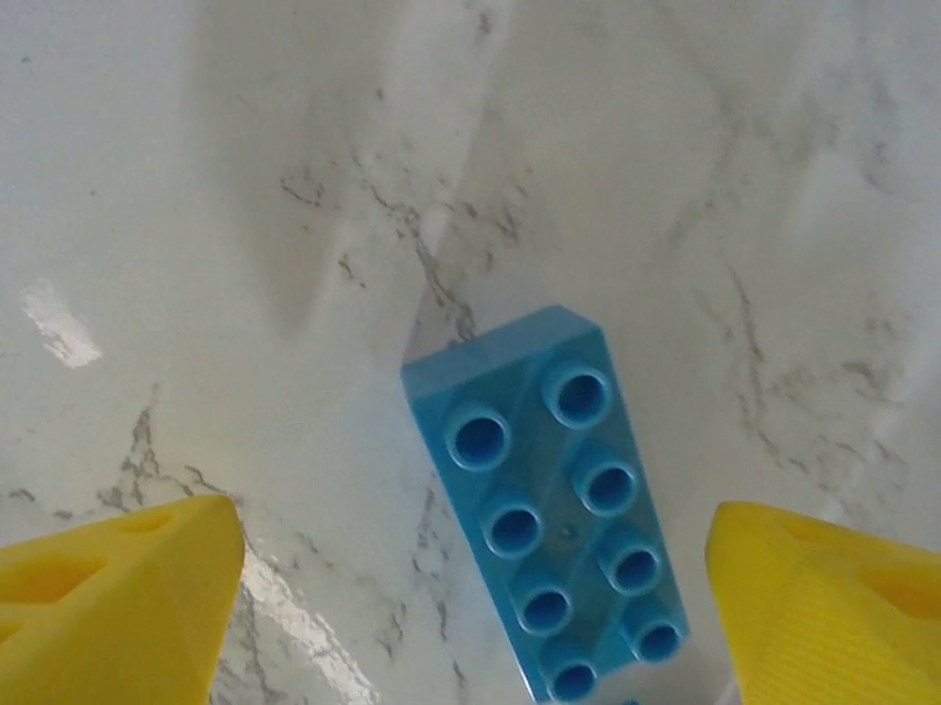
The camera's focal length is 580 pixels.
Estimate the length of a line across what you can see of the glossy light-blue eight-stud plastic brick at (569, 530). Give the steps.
Real size ~ 6.4 cm
Endpoints: (491, 331), (623, 668)
Apparent size = sqrt((623 - 491)**2 + (668 - 331)**2) = 362 px
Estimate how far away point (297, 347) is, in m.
0.098
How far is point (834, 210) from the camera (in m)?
0.111
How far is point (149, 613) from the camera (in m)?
0.070
